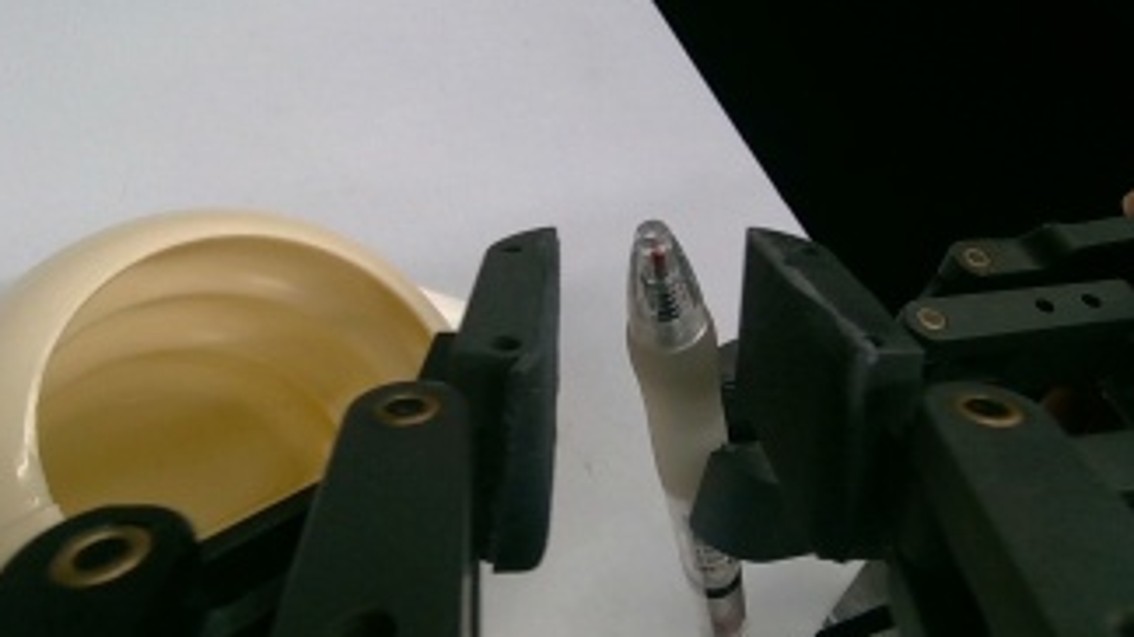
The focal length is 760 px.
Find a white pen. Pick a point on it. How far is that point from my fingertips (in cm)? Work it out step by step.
Where the fingertips would meet: at (666, 300), depth ~ 11.2 cm
White pen: at (673, 330), depth ~ 9.6 cm
Forward = object depth - fingertip depth = 9.6 - 11.2 = -1.6 cm
Right of the fingertips ~ 0.0 cm
Down from the fingertips ~ 0.4 cm
Distance = sqrt(forward**2 + right**2 + down**2) = sqrt((-1.6)**2 + 0.0**2 + 0.4**2) = 1.6 cm
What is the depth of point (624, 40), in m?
0.498
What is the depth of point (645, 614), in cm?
29.4
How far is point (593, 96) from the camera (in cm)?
44.2
